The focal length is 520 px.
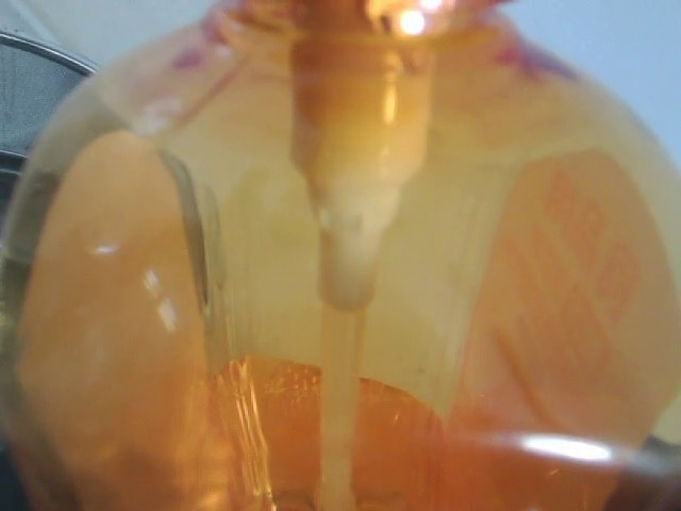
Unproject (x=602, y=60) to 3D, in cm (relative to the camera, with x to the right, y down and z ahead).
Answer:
(17.9, -11.8, 35.9)

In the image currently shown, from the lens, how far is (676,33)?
1.061 feet

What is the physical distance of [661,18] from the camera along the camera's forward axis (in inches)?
12.84

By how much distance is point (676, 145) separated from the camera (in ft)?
1.136

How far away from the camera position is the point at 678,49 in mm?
325

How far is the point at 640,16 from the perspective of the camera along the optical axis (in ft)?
1.096

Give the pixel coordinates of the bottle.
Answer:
(342, 276)

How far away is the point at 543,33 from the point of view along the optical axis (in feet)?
1.243

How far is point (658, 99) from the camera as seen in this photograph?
34.3 centimetres

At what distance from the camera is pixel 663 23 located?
1.070 feet
